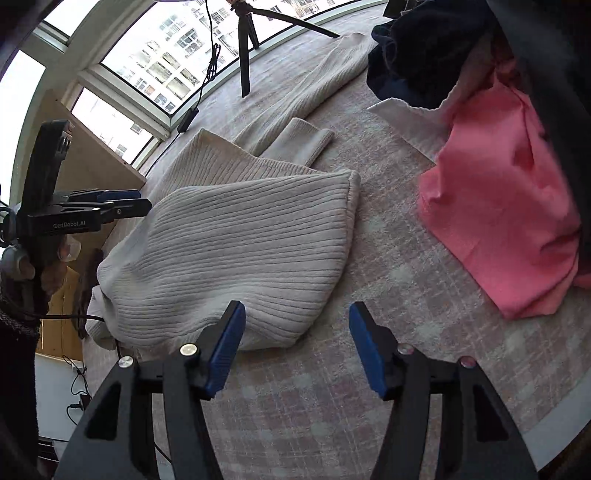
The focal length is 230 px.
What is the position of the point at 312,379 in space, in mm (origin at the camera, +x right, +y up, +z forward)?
(9, -78, 118)

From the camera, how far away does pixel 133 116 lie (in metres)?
0.366

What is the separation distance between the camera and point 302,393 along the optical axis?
117 mm

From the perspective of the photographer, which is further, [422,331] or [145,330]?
[145,330]

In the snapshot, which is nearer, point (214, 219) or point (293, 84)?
point (214, 219)

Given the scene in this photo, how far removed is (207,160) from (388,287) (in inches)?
7.21

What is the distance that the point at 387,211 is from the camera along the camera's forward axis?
5.17 inches

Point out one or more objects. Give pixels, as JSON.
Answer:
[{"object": "pink garment", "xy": [509, 206]}]

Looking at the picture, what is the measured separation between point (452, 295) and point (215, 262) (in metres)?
0.151

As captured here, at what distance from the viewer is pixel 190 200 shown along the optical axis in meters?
0.163

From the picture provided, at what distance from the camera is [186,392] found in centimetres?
5.2

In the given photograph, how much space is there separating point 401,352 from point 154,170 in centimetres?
53.9

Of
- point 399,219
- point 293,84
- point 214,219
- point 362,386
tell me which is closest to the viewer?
point 362,386

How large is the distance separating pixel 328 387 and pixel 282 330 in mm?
44

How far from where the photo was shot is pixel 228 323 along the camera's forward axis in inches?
3.65

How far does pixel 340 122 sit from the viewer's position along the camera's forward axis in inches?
6.96

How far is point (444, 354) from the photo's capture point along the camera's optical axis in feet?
0.292

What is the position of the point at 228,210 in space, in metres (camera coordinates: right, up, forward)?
(-0.050, 0.027, 0.158)
